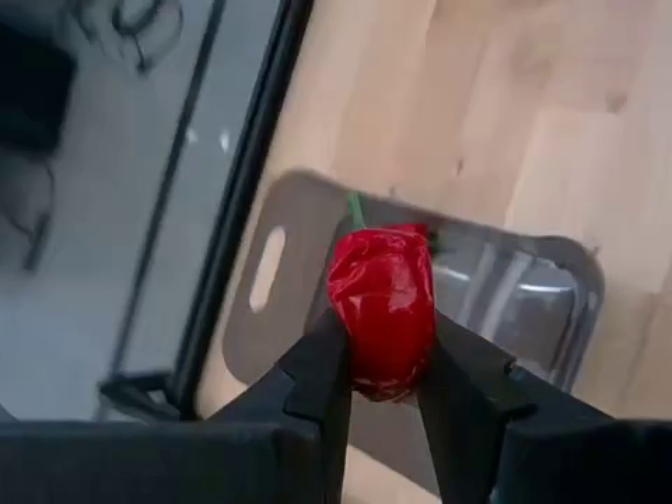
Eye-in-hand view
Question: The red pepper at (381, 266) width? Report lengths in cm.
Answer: roughly 1.8 centimeters

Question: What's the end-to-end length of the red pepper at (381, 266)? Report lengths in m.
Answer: roughly 0.033 meters

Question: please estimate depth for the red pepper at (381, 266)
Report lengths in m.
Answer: roughly 0.086 meters

